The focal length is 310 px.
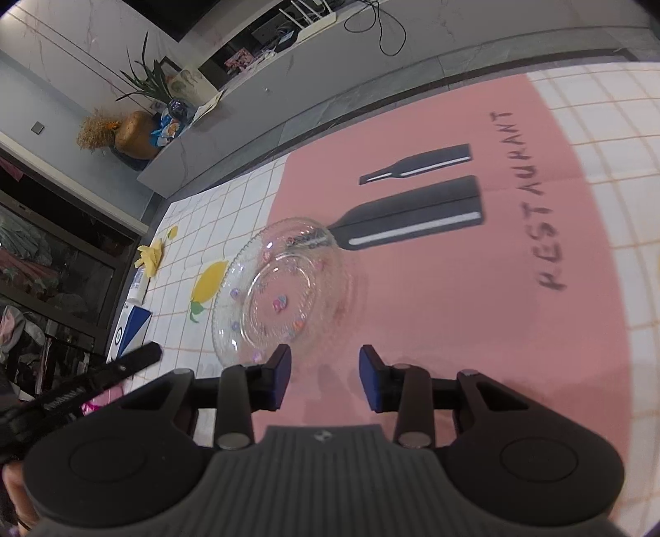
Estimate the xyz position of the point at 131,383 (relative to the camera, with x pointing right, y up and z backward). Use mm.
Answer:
(-296, -159, -388)

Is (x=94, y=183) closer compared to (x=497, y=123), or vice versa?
(x=497, y=123)

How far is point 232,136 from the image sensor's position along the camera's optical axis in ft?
4.819

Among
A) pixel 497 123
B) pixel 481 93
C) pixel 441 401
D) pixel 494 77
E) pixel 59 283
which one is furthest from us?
pixel 59 283

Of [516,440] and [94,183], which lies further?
[94,183]

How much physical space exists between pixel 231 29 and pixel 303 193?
1435mm

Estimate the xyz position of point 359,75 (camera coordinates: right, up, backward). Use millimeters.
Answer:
(138, 831, -1066)

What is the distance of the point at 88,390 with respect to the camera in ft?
0.503

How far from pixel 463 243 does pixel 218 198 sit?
1.224 ft

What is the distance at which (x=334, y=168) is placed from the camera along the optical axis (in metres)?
0.296

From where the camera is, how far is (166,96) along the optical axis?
1.329 m

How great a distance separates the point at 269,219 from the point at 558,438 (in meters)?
0.316

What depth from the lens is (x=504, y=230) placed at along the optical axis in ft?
0.561

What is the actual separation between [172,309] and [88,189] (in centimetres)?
209.7

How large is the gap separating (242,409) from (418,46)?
1.281m

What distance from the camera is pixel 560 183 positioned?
6.08 inches

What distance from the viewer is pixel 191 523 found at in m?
0.033

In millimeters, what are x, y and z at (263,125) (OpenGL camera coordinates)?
(-305, 761, -1382)

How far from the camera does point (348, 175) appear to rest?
27.9 centimetres

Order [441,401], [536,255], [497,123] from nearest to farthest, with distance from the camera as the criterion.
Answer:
1. [441,401]
2. [536,255]
3. [497,123]

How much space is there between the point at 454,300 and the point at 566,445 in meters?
0.135

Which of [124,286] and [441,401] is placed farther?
[124,286]

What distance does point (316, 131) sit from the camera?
1.151 m
